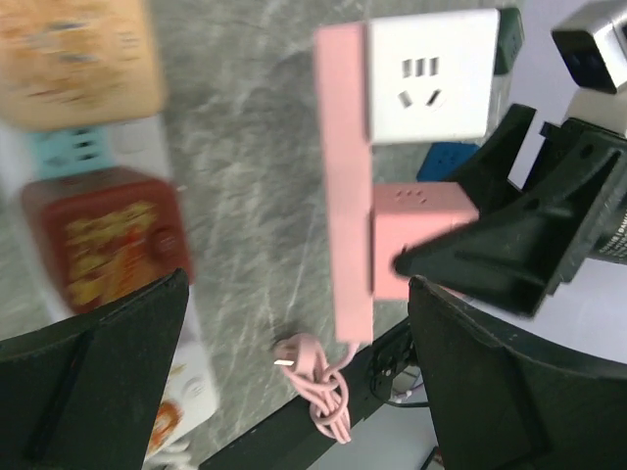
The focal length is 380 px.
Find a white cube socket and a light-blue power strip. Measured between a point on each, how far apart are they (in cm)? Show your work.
White cube socket: at (429, 59), depth ≈ 17.8 cm
Light-blue power strip: at (66, 152), depth ≈ 18.7 cm
Offset across the image ≈ 18.0 cm
Depth offset = 18.7 − 17.8 = 0.9 cm
Distance = √(offset across the image² + depth offset²) = √(18.0² + 0.9²) = 18.0 cm
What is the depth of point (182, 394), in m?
0.20
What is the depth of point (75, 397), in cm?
8.1
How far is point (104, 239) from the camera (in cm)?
15.4
